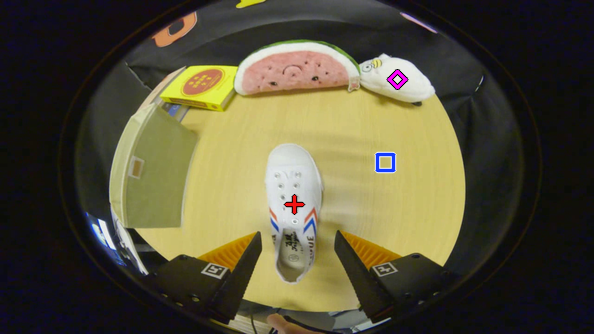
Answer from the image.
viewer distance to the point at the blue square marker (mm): 247
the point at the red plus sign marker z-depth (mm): 197
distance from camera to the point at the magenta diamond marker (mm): 201
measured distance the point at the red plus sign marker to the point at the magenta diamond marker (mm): 345
